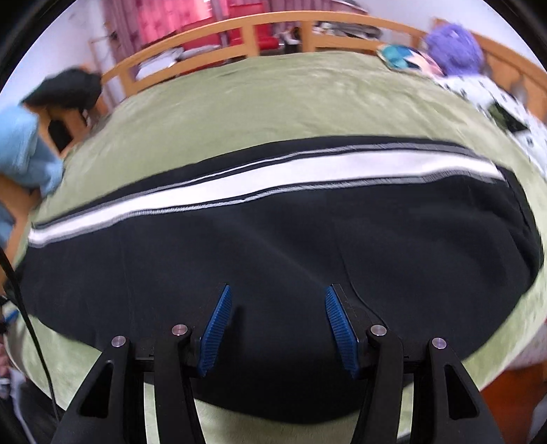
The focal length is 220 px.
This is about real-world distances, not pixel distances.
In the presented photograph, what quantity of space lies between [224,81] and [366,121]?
1.741 ft

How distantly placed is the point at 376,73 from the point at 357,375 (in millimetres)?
873

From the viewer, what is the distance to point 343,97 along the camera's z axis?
0.428m

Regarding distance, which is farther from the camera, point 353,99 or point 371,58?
point 371,58

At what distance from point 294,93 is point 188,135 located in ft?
0.895

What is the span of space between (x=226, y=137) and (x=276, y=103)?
0.163 meters

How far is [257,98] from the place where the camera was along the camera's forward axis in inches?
18.47

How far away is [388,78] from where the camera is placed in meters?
0.542

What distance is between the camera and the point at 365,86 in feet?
1.560

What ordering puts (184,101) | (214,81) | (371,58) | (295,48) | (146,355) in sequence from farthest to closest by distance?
1. (295,48)
2. (371,58)
3. (214,81)
4. (184,101)
5. (146,355)

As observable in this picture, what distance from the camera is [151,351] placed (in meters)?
0.063

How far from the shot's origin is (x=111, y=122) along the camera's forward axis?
2.247ft

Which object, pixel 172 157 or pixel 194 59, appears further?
pixel 194 59

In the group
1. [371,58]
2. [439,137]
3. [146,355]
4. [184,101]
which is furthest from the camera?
[371,58]

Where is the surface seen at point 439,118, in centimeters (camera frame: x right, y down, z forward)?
(38.5, -25.1, 35.1)

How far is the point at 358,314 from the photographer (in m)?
0.087

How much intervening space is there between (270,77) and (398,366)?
29.19 inches

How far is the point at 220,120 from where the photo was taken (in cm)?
41.3

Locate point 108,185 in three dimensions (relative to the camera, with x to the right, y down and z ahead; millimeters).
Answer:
(-340, -81, 347)

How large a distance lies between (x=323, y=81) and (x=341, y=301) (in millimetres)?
622

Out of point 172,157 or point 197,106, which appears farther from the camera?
point 197,106

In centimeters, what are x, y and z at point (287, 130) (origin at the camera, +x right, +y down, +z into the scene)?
(2.3, -15.7, 34.5)

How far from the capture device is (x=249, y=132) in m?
0.358
